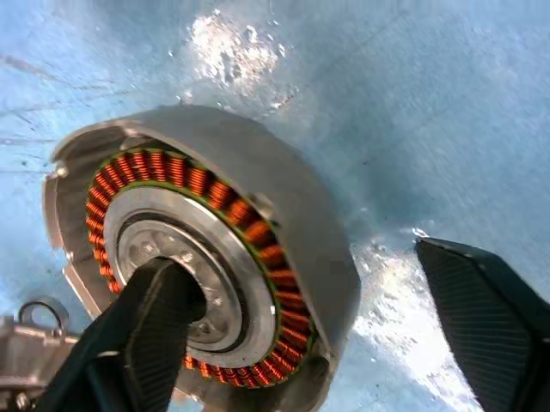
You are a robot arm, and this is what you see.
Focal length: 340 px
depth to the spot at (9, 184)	5.1 in
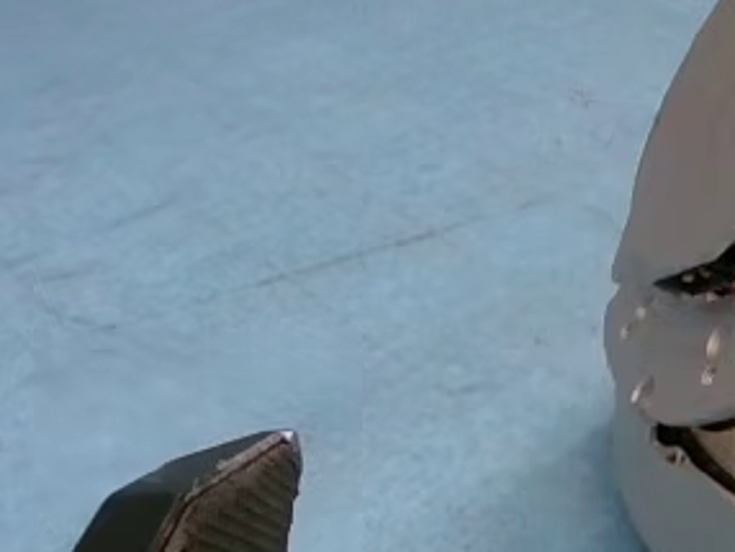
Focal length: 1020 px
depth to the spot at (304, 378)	7.7 in
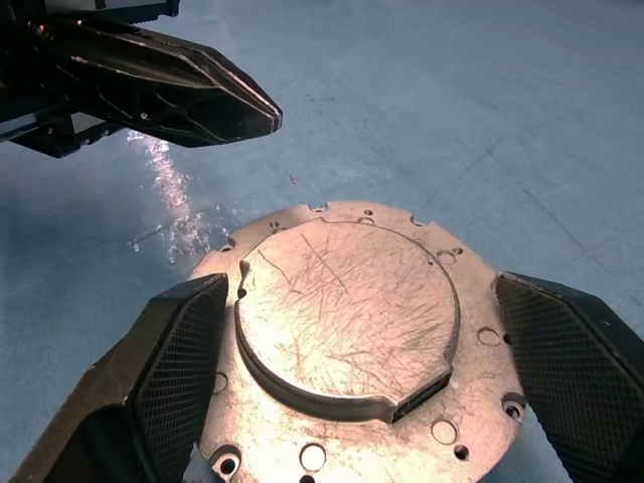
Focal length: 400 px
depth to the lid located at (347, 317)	3.7 in
